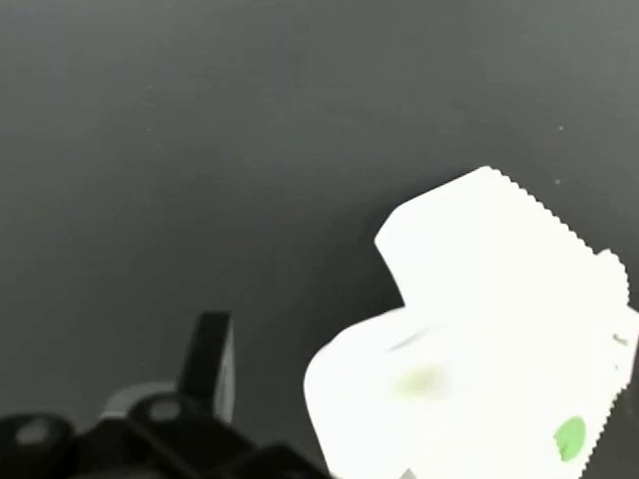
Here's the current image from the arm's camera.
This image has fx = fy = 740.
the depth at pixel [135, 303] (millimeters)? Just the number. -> 269
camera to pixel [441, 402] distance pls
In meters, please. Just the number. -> 0.26
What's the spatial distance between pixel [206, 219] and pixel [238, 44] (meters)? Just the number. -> 0.06
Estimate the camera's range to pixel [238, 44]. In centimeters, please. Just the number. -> 25
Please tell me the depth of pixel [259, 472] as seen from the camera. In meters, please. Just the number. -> 0.09
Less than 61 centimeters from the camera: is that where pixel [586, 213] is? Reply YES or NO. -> YES.
